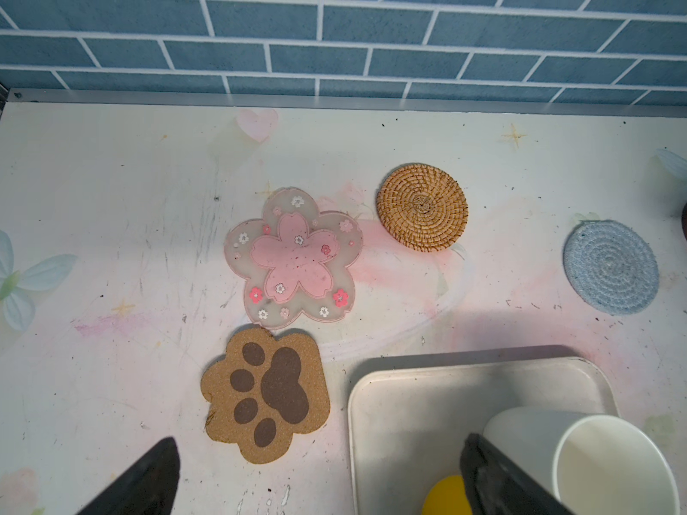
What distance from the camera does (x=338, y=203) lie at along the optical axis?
35.1 cm

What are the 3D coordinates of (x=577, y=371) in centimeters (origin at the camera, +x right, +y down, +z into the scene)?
(25.1, 11.6, 32.6)

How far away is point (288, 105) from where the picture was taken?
40.0cm

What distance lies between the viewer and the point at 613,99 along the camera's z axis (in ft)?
1.613

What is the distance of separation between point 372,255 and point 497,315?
15.2cm

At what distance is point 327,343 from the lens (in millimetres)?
299

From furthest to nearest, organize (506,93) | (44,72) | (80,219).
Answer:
(506,93) → (44,72) → (80,219)

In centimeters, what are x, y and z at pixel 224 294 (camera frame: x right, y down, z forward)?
(-12.9, 3.8, 29.9)

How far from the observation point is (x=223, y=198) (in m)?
0.333

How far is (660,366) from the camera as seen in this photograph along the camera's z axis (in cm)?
34.5

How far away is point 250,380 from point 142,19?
36.2 cm

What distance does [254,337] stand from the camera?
0.947 ft

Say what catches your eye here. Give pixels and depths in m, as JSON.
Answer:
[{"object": "pink flower coaster", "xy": [294, 259], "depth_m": 0.321}, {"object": "paw coaster", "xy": [265, 397], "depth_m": 0.273}]

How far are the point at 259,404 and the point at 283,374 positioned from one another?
0.035 m

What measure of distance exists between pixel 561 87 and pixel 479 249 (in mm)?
281

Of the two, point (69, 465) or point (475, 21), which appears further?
point (475, 21)

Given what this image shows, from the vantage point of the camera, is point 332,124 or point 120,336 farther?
point 332,124

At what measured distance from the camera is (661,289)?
37.5cm
